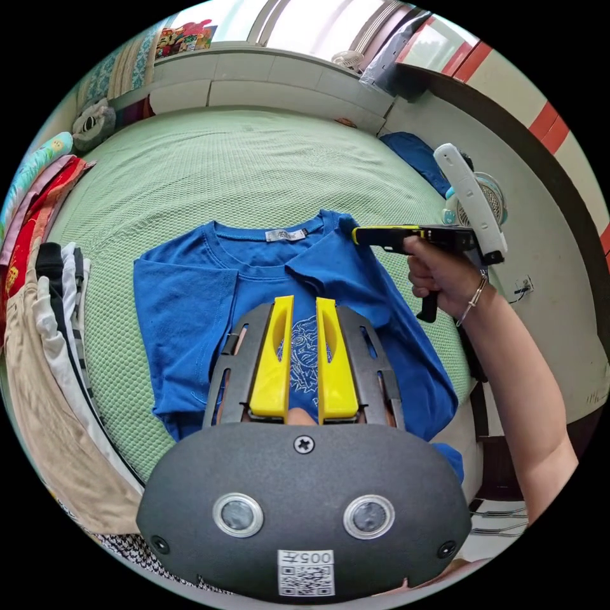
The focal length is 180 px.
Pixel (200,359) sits 175 mm from the camera.
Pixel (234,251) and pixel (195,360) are 179 mm apart.
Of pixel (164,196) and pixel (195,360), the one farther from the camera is pixel (164,196).
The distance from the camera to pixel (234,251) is 269 mm.
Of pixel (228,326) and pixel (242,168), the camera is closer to pixel (228,326).
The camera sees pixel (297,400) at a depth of 225 mm.
